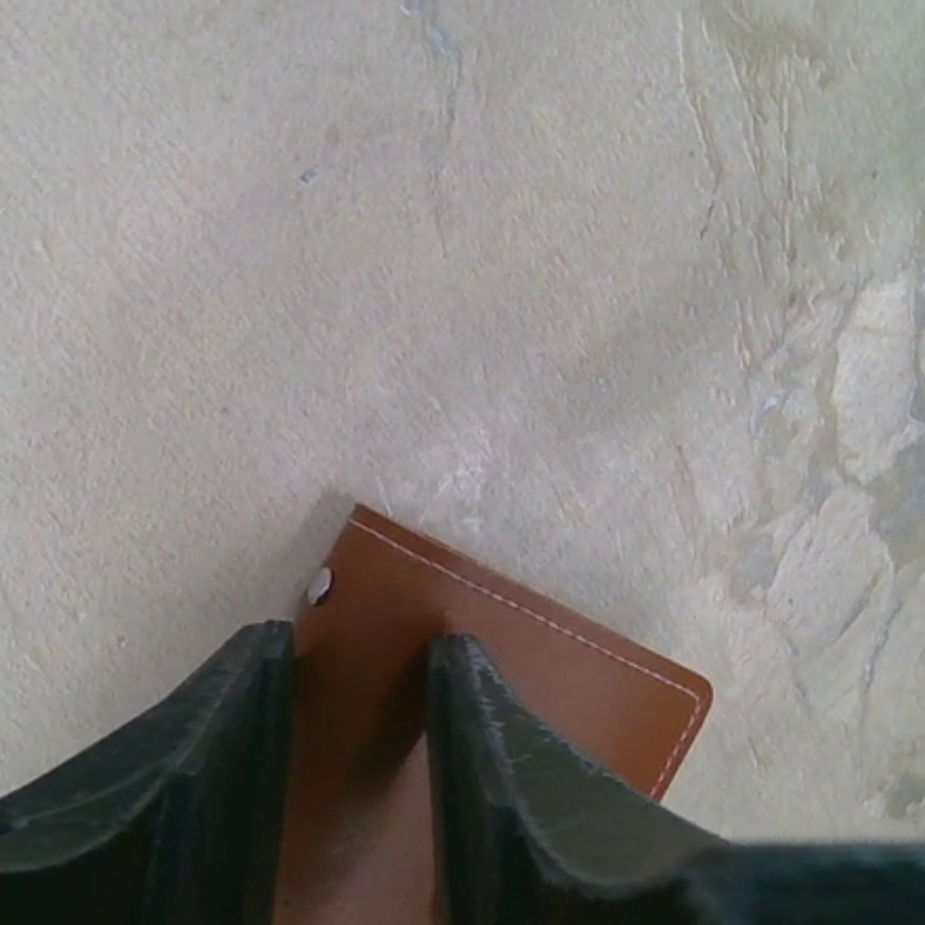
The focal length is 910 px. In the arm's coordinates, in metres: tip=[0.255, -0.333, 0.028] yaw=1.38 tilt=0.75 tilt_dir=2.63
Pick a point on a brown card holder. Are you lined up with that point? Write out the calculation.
Brown card holder: pixel (626, 703)
Going straight down, the gripper lands at: (358, 643)
Gap right in the picture: about 0.046 m
Gap up in the picture: about -0.013 m
Picture right, in the arm's axes = (cos(yaw), sin(yaw)) = (cos(1.38), sin(1.38)) = (0.190, 0.982)
Picture up, in the arm's axes = (-sin(yaw), cos(yaw)) = (-0.982, 0.190)
Move = gap right * picture right + gap up * picture up = 0.046 * (0.190, 0.982) + (-0.013) * (-0.982, 0.190) = (0.022, 0.043) m
Goal = tip + move = (0.255, -0.333) + (0.022, 0.043) = (0.277, -0.290) m
Length of the move = sqrt(0.022^2 + 0.043^2) = 0.048 m
Lined up (within 0.02 m)? 0.048 >= 0.02, so no
